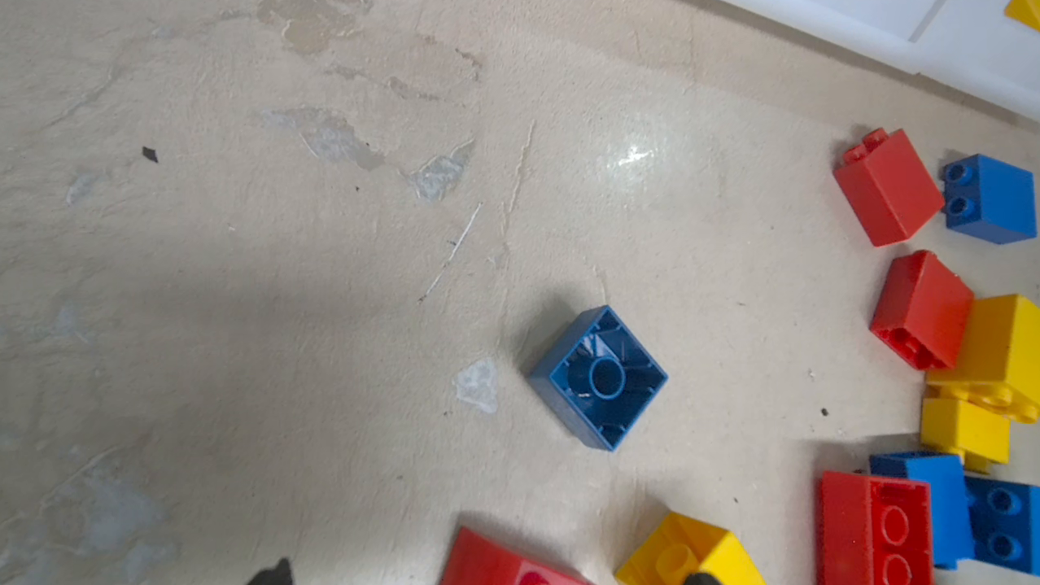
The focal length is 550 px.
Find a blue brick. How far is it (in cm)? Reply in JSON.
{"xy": [931, 467], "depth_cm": 22.4}
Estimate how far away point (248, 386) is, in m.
0.168
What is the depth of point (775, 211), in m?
0.240
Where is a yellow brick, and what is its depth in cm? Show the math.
Pixel: (1007, 373)
Edges: (988, 409), (1023, 297)
Apparent size = √((1023 - 988)² + (409 - 297)²) = 117 px
True size ≈ 4.7 cm
Depth = focal length · true size / apparent size = 550 · 4.7 / 117 = 22.1 cm
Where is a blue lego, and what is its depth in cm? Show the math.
Pixel: (600, 379)
Edges: (562, 420), (636, 340)
Apparent size = √((636 - 562)² + (420 - 340)²) = 109 px
True size ≈ 3.6 cm
Depth = focal length · true size / apparent size = 550 · 3.6 / 109 = 18.2 cm
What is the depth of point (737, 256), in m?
0.230
